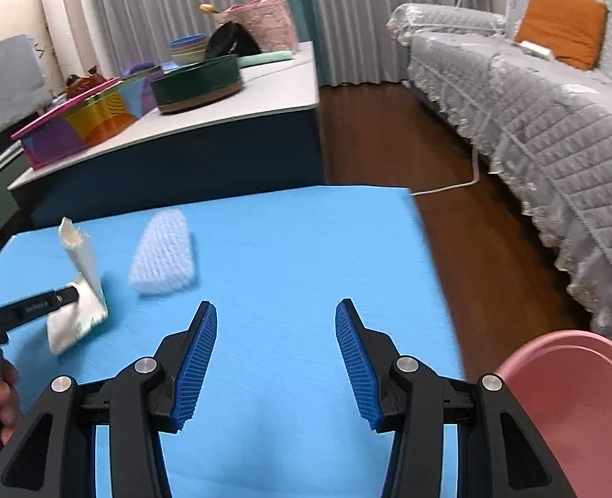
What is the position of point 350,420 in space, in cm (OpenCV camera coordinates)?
(2.9, 10.2, 15.7)

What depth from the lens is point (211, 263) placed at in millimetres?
270

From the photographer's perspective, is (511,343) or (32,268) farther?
(511,343)

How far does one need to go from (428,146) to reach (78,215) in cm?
115.7

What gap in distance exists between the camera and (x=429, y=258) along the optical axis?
0.802 feet

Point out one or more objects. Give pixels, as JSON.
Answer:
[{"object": "grey-covered sofa", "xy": [567, 136]}, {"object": "pink basin", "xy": [586, 428]}]

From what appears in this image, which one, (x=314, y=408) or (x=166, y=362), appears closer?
(x=166, y=362)

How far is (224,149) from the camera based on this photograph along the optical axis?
12.52 inches

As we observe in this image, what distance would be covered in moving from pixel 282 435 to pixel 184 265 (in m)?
0.168

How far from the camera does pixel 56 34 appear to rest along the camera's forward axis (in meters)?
1.029

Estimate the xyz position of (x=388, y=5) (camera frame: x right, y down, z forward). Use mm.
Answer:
(600, -1586, 1439)

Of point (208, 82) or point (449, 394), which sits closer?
point (449, 394)

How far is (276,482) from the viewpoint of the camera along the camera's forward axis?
5.19 inches

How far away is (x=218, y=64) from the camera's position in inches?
13.33

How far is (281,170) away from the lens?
33.6 cm

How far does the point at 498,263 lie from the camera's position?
0.608 meters

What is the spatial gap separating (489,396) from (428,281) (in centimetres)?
16.8

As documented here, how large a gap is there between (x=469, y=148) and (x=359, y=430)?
1.183 metres
